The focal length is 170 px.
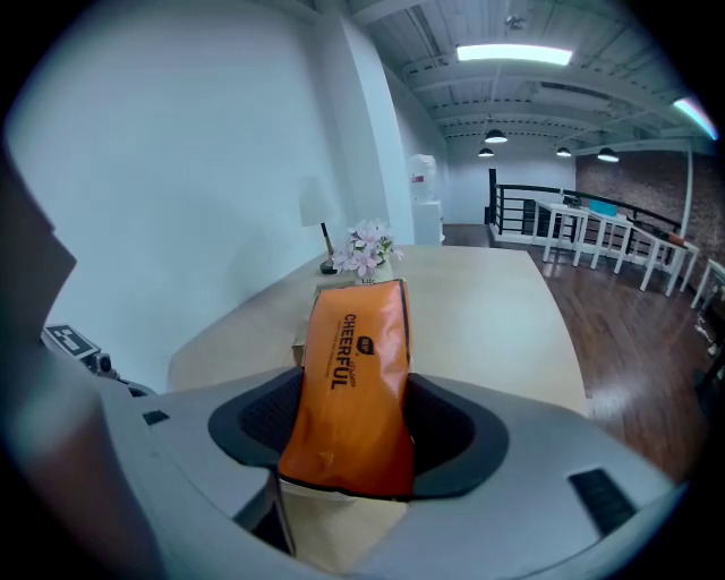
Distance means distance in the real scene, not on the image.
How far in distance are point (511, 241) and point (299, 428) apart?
137.59 inches

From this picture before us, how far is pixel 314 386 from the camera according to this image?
0.313 ft

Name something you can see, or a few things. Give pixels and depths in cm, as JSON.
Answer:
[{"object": "pack", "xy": [349, 380], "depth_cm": 9.4}]

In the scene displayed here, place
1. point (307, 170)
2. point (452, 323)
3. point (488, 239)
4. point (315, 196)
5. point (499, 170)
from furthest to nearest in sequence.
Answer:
point (499, 170), point (488, 239), point (307, 170), point (315, 196), point (452, 323)

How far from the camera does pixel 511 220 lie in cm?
245.1

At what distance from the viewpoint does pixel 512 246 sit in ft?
7.116

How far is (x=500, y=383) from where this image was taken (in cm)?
20.6

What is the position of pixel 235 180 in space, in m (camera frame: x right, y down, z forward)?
(-0.512, -0.435, 0.526)

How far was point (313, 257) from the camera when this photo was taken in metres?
0.933

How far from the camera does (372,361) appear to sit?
9.7 centimetres

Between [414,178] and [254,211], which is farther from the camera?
[414,178]

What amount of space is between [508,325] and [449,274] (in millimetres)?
247

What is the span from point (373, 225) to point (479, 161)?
18.788 feet

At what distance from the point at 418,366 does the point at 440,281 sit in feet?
0.957

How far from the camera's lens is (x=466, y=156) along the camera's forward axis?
148.11 inches

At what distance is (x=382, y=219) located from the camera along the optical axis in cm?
112.7

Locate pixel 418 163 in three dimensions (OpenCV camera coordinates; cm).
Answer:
(53.4, -118.7, 137.0)

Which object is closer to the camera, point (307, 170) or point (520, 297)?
point (520, 297)
